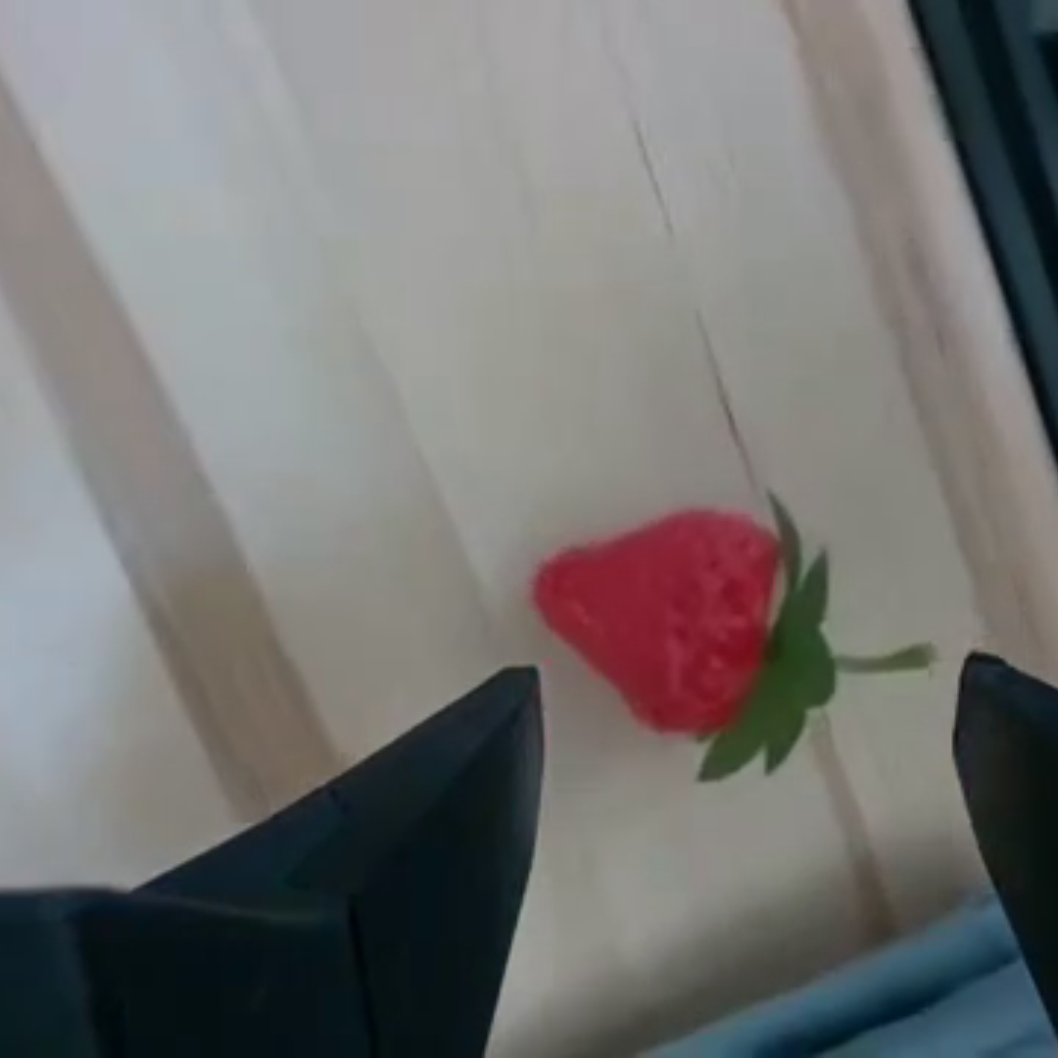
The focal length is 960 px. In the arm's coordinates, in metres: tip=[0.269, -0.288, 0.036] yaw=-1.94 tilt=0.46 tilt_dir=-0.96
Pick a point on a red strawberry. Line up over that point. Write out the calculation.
Red strawberry: pixel (650, 598)
Going straight down, the gripper lands at: (680, 678)
Gap right in the image: about -0.003 m
Gap up in the image: about 0.012 m
Image right, in the arm's axes = (cos(yaw), sin(yaw)) = (cos(-1.94), sin(-1.94)) = (-0.361, -0.933)
Image up, in the arm's axes = (-sin(yaw), cos(yaw)) = (0.933, -0.361)
Move = gap right * image right + gap up * image up = -0.003 * (-0.361, -0.933) + 0.012 * (0.933, -0.361) = (0.012, -0.002) m
Target = tip + move = (0.269, -0.288) + (0.012, -0.002) = (0.281, -0.290) m
Length of the move = sqrt(0.012^2 + (-0.002)^2) = 0.012 m
Lined up already (within 0.02 m)? 0.012 < 0.02, so yes
